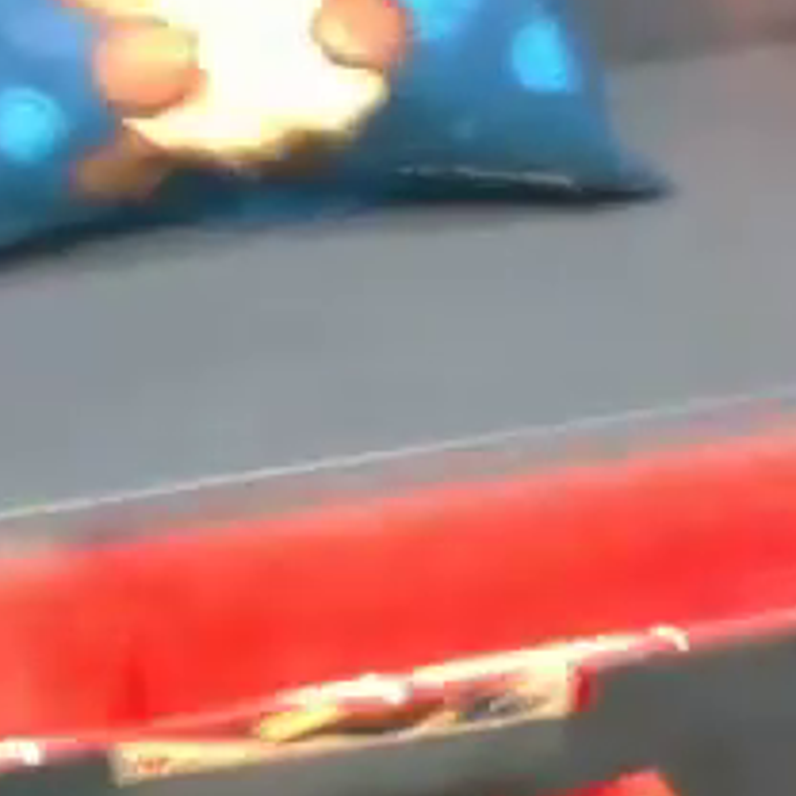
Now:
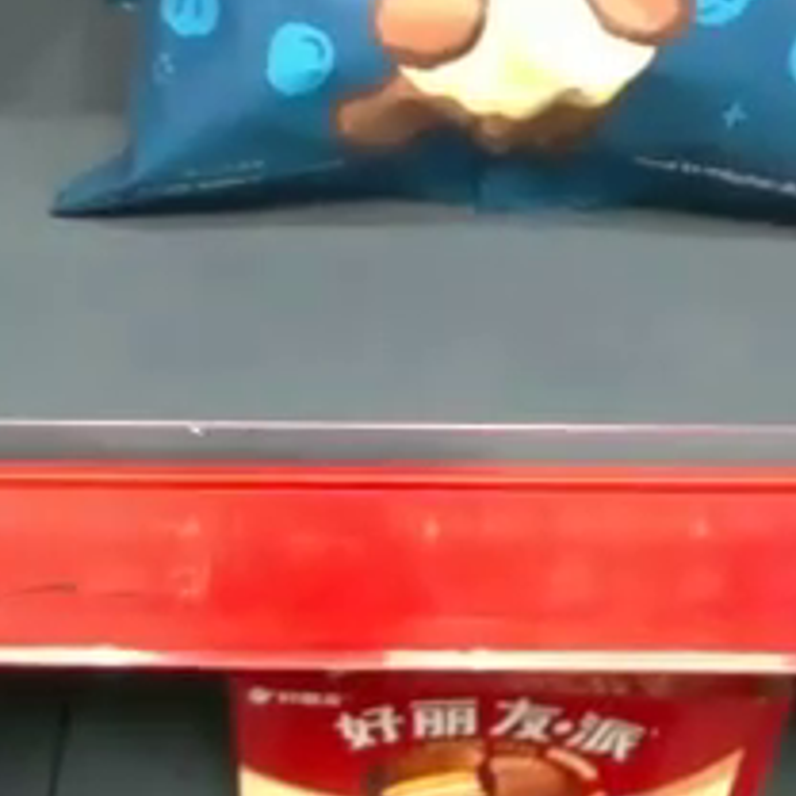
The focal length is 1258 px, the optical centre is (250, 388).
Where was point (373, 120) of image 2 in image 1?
[114, 175]
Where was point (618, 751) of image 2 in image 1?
hidden
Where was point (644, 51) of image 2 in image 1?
[371, 76]
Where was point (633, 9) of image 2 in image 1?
[353, 38]
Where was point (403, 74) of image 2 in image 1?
[131, 126]
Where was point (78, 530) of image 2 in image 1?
out of view
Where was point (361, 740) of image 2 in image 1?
hidden
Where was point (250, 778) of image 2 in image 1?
[122, 740]
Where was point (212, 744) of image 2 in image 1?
hidden
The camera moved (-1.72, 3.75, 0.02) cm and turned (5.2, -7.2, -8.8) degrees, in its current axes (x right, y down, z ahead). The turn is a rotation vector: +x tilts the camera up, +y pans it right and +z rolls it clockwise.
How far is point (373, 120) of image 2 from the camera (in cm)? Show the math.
Same point in image 1: (114, 175)
Lens distortion: small
Corrected for the turn = (114, 175) rotated by (-5.2, 7.2, 8.8) degrees = (298, 285)
Disparity in y = 285 - 120 = 165 px
Pixels from centre = 285 - 388 = -103 px
Depth = (focal length * move down - pixels from centre * move ahead) / disparity = (1258 * 3.75 - (-103) * 0.02) / 165 = (4717.5 - (-2.06)) / 165 = 4719.56 / 165 = 28.6 cm
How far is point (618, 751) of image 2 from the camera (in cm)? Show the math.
Same point in image 1: hidden, so can't triangulate
Depth: about 62.3 cm
